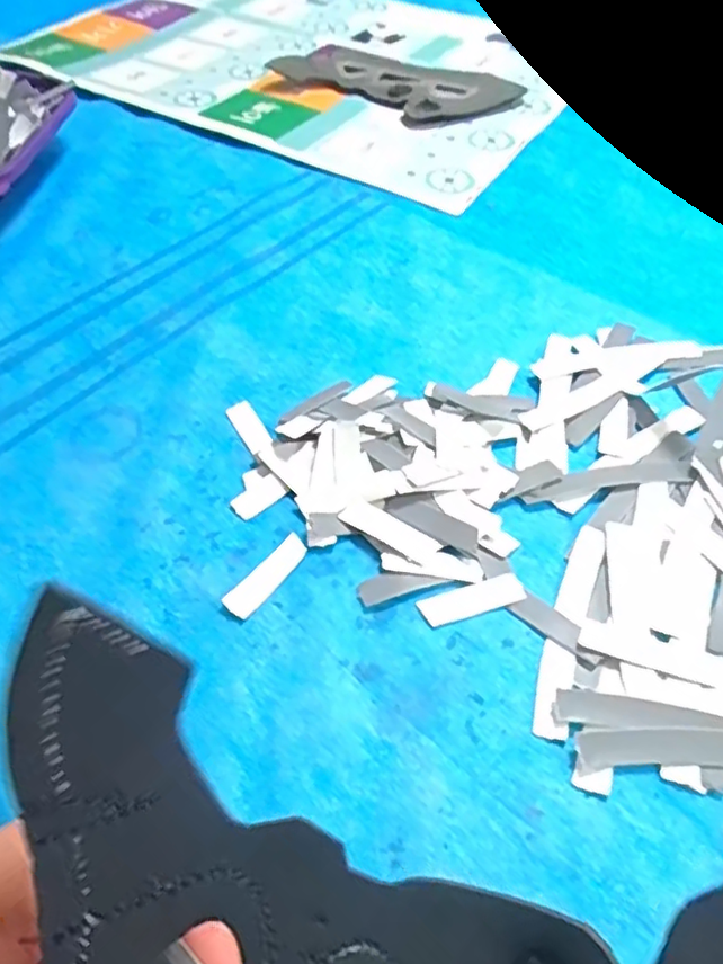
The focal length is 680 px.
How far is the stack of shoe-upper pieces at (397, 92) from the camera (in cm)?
54.8
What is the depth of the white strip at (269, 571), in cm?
30.5
